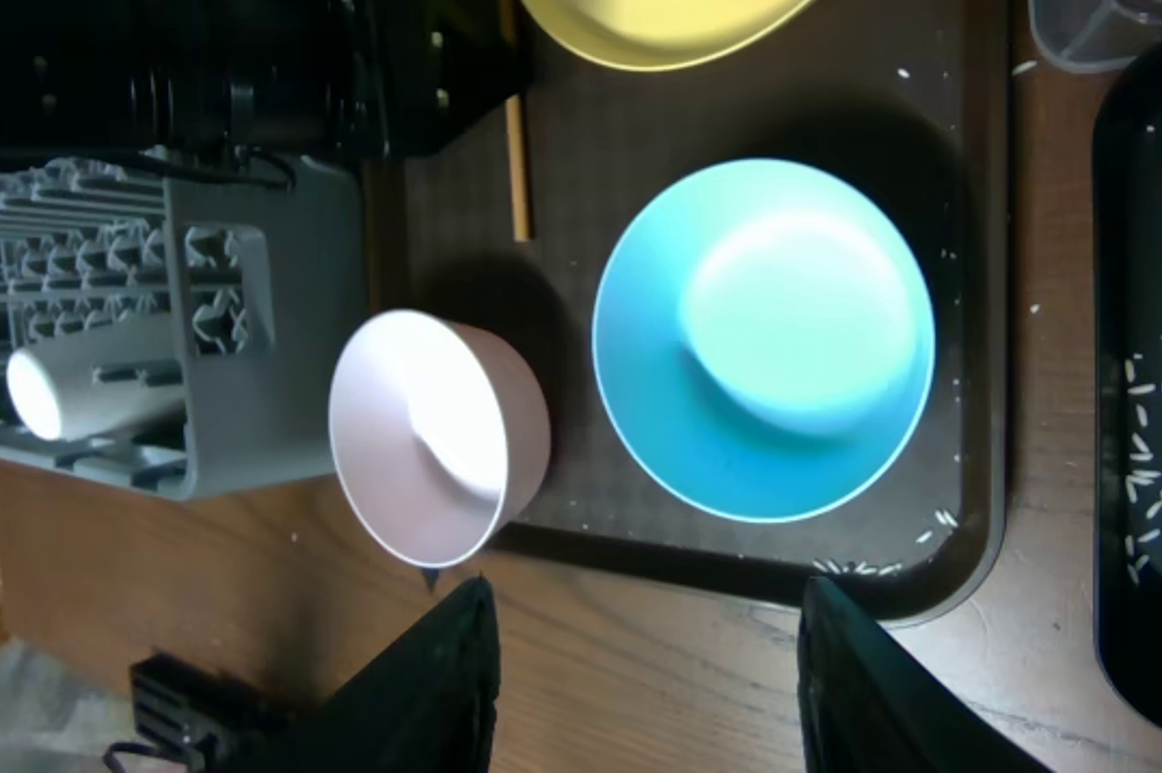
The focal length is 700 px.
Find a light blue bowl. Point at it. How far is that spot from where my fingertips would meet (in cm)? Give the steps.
Where the fingertips would meet: at (637, 638), depth: about 9.5 cm
Light blue bowl: at (763, 312), depth: about 26.8 cm
Forward = object depth - fingertip depth = 26.8 - 9.5 = 17.3 cm
Right of the fingertips: about 4.8 cm
Down from the fingertips: about -6.1 cm
Total distance = sqrt(forward^2 + right^2 + down^2) = sqrt(17.3^2 + 4.8^2 + (-6.1)^2) = 19.0 cm
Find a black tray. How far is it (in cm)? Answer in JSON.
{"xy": [811, 100], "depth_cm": 25.5}
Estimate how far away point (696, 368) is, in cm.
28.4
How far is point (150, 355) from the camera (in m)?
0.43
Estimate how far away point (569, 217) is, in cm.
31.7
